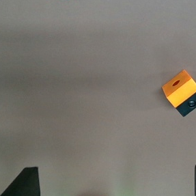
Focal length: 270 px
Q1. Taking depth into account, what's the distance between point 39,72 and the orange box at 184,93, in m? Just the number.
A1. 0.349

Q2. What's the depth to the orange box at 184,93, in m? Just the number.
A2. 0.575

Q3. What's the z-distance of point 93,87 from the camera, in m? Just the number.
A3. 0.671

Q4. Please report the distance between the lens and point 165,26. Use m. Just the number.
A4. 0.596

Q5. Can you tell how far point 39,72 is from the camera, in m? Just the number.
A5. 0.668

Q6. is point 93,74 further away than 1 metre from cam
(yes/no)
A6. No

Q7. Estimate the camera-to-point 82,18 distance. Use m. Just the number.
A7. 0.609

